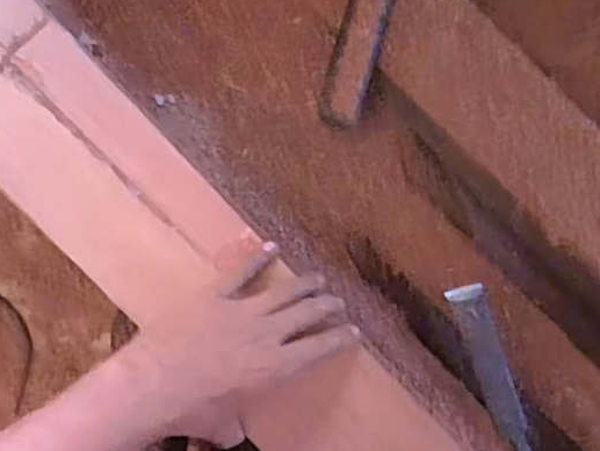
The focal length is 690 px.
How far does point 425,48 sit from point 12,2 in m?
0.38

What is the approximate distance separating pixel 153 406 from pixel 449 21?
0.48m

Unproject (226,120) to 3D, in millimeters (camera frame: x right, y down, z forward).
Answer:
(-75, -108, 722)

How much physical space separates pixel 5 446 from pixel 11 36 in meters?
0.31

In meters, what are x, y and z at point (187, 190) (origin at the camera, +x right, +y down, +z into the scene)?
(-0.083, -0.026, 0.518)

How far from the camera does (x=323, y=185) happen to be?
733 millimetres

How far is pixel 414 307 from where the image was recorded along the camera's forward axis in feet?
2.47

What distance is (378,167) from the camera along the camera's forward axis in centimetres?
73.4

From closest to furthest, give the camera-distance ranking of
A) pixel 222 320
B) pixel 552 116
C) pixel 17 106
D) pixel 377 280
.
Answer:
1. pixel 222 320
2. pixel 17 106
3. pixel 552 116
4. pixel 377 280

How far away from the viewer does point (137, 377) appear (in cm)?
40.9

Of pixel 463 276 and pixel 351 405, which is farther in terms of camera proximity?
pixel 463 276

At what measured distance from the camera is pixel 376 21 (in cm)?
64.3

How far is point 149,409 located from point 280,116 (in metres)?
0.39

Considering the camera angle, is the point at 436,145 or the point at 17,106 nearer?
the point at 17,106

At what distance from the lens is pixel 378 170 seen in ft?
2.41

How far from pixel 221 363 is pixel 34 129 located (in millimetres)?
224

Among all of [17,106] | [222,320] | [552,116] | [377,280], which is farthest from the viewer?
[377,280]

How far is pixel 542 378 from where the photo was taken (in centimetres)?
73.7

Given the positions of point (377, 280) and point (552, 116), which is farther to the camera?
point (377, 280)

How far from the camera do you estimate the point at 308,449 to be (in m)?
0.52

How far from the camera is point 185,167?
52.2 cm

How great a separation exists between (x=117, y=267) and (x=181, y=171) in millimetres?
85

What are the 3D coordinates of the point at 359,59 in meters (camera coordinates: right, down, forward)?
(0.055, -0.151, 0.640)
